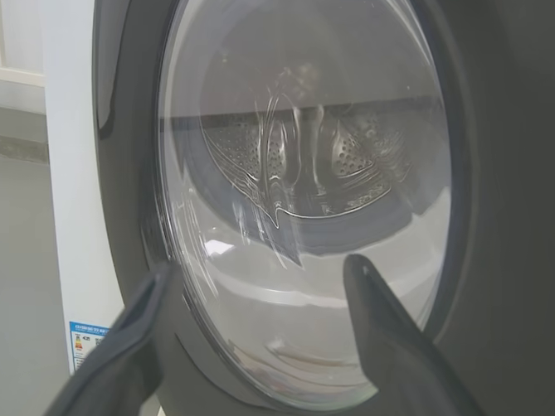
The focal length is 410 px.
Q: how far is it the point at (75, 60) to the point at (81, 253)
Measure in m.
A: 0.229 m
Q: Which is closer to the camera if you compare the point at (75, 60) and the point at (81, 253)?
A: The point at (75, 60)
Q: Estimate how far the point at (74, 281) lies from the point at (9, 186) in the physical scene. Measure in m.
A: 0.732 m
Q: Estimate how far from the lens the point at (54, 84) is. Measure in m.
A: 0.405 m
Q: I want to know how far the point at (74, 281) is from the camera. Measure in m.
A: 0.519 m
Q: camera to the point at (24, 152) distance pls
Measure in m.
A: 1.225 m
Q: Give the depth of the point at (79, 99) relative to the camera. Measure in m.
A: 0.411 m
